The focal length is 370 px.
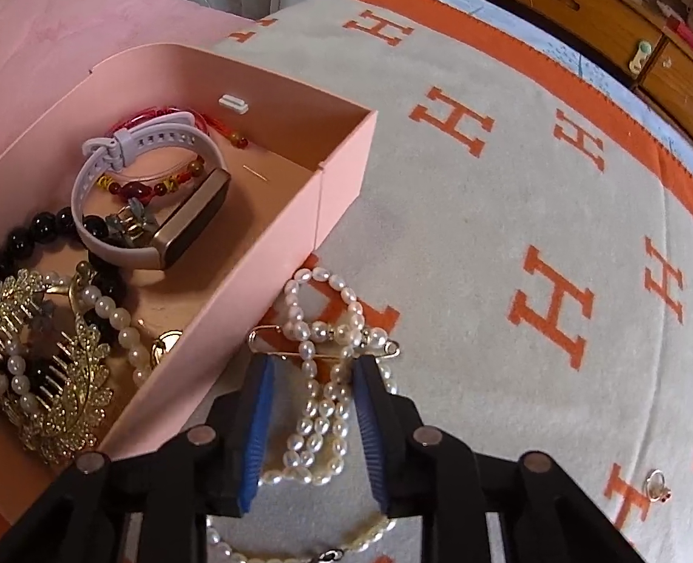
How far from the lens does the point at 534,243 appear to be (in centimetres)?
16.7

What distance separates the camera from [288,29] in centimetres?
22.4

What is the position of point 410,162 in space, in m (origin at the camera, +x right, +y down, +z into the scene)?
(0.033, -0.059, 0.178)

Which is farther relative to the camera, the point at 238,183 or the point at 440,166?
the point at 440,166

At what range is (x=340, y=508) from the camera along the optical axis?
11.0 centimetres

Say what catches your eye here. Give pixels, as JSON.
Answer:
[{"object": "pearl necklace", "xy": [320, 366]}]

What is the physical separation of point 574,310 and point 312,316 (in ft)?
0.41

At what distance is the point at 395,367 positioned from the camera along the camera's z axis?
0.439ft

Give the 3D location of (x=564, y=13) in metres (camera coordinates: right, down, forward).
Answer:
(0.520, -0.601, 0.575)

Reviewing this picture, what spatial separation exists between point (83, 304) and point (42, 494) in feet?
0.25

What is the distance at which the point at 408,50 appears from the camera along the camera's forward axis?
0.23 m

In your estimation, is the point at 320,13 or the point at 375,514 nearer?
the point at 375,514

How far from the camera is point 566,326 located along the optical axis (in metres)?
0.15

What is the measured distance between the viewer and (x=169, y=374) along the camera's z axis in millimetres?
83

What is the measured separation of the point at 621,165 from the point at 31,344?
36.9 centimetres

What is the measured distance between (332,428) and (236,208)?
9.7 cm

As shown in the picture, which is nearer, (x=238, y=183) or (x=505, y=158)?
(x=238, y=183)

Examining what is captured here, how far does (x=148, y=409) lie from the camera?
0.08 m
